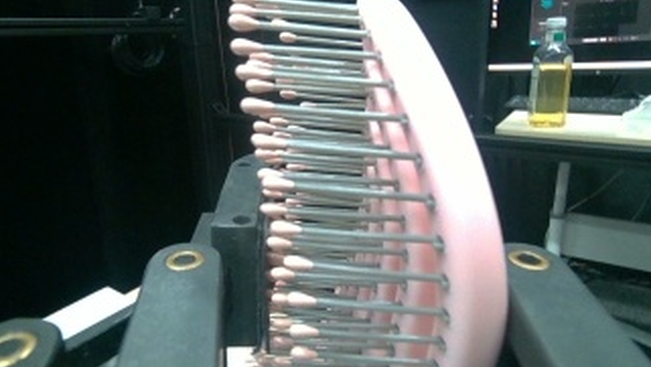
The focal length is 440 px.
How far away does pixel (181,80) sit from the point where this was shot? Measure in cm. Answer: The depth is 132.6 centimetres.
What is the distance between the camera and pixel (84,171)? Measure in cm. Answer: It's about 113.8 centimetres away.
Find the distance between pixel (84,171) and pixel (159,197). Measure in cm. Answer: approx 25.5 centimetres
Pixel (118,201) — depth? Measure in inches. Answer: I'd say 48.6 inches.
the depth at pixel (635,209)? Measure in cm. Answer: It's roughly 159.9 centimetres from the lens.
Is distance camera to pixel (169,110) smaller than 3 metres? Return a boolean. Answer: true
